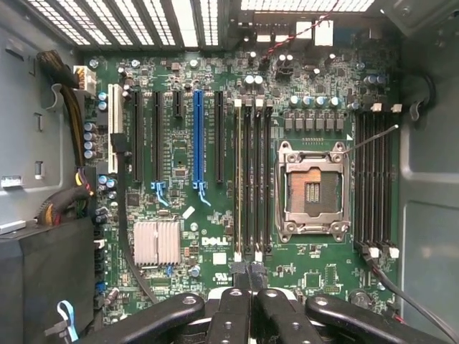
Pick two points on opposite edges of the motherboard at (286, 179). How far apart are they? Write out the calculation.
Physical size ≈ 30.6 cm
Edge pixels: (98, 187), (397, 175)
Size in the image = √((397 − 98)² + (187 − 175)²) = 299 px
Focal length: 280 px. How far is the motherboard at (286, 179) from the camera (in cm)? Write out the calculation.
Distance = focal length × physical size ÷ size in the image = 280 × 30.6 ÷ 299 = 28.7 cm
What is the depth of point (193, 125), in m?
0.280
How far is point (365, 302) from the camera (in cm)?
29.1
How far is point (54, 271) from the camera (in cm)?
20.3
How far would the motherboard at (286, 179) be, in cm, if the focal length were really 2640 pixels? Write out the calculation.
Distance = focal length × physical size ÷ size in the image = 2640 × 30.6 ÷ 299 = 270.2 cm
